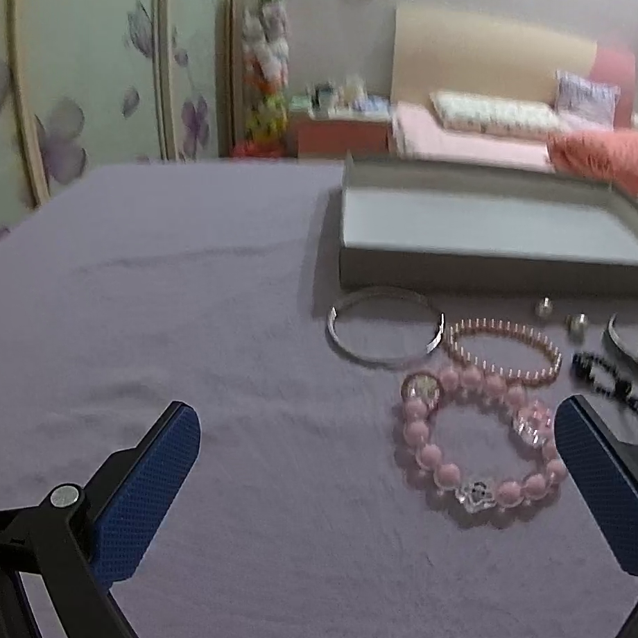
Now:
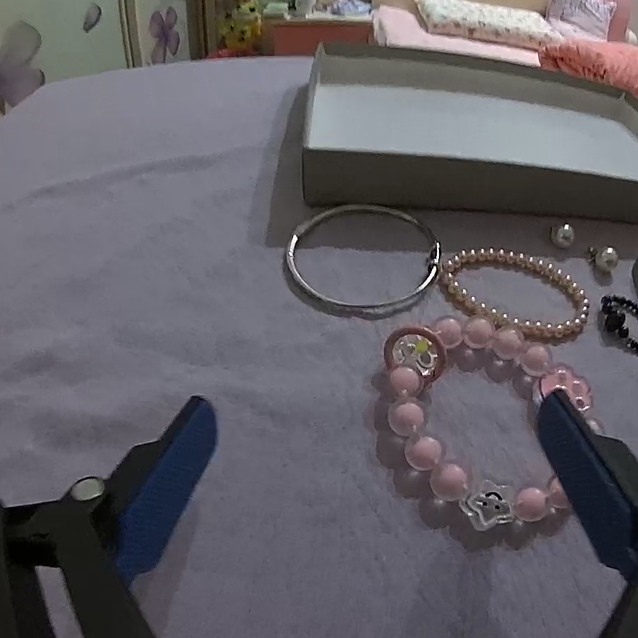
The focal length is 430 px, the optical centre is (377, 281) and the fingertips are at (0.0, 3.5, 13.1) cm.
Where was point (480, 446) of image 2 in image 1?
[472, 455]
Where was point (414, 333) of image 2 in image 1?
[423, 375]
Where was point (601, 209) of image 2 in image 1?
[581, 286]
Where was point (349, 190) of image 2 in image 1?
[376, 277]
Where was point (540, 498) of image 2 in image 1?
[516, 489]
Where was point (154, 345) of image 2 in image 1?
[224, 382]
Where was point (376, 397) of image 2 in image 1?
[395, 421]
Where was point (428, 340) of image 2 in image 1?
[433, 380]
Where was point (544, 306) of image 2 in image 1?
[525, 360]
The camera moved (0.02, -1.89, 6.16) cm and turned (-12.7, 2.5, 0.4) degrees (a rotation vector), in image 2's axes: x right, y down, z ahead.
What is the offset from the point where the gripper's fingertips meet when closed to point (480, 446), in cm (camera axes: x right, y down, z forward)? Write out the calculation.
Match in image 1: (472, 455)
Lens distortion: significant, but it mostly cancels in the depth
With the camera's turn undone = (472, 455) rotated by (12.7, -2.5, -0.4) degrees = (448, 350)
Shift in y = 350 - 446 = -96 px
Pixels from centre = 350 - 281 = 69 px
Depth = (focal length * move down - pixels from centre * move ahead) / shift = (430 * (-1.89) - 69 * 6.16) / (-96) = (-812.7 - 425.04) / (-96) = -1237.74 / (-96) = 12.9 cm
Right of the camera ~ 3.3 cm
Down from the camera ~ 5.4 cm
Offset = (right, down, depth) - fingertips = (3.3, 5.4, 12.9) - (0.0, 3.5, 13.1) = (3.3, 1.9, -0.2) cm
Between the fingers? maybe
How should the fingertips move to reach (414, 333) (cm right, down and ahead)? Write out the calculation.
Match in image 1: (423, 375)
Lens distortion: small
With the camera's turn undone = (423, 375) rotated by (12.7, -2.5, -0.4) degrees = (403, 278)
Shift in y = 278 - 333 = -55 px
Pixels from centre = 278 - 281 = -3 px
Depth = (focal length * move down - pixels from centre * move ahead) / shift = (430 * (-1.89) - (-3) * 6.16) / (-55) = (-812.7 - (-18.48)) / (-55) = -794.22 / (-55) = 14.4 cm
Right of the camera = (x - centre x) * depth / focal length = (414 - 377) * 14.4 / 430 = 1.2 cm
Down from the camera = (y - centre y) * depth / focal length = (333 - 281) * 14.4 / 430 = 1.7 cm
Offset = (right, down, depth) - fingertips = (1.2, 1.7, 14.4) - (0.0, 3.5, 13.1) = (1.2, -1.8, 1.3) cm
Between the fingers? no
